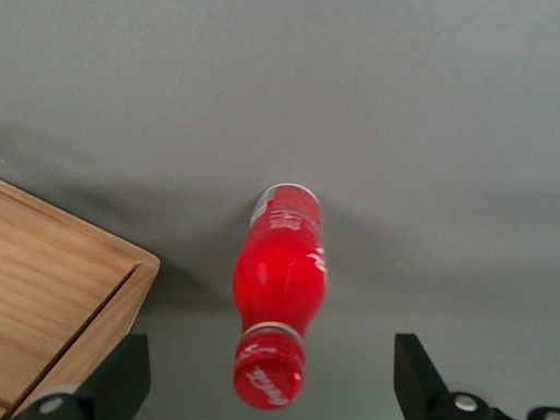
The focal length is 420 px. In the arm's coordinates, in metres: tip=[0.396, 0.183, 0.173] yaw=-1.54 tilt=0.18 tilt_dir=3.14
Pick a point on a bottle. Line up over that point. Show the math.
Bottle: pixel (280, 280)
Where the gripper would land: (274, 274)
Offset right in the picture ≈ 0.002 m
Offset up in the picture ≈ -0.003 m
Picture right, in the arm's axes = (cos(yaw), sin(yaw)) = (cos(-1.54), sin(-1.54)) = (0.031, -1.000)
Picture up, in the arm's axes = (-sin(yaw), cos(yaw)) = (1.000, 0.031)
Move = offset right × picture right + offset up × picture up = 0.002 × (0.031, -1.000) + (-0.003) × (1.000, 0.031) = (-0.003, -0.002) m
Target = tip + move = (0.396, 0.183) + (-0.003, -0.002) = (0.393, 0.181) m
Length of the move = √((-0.003)² + (-0.002)²) = 0.004 m
Already lined up (within 0.02 m)? 0.004 < 0.02, so yes
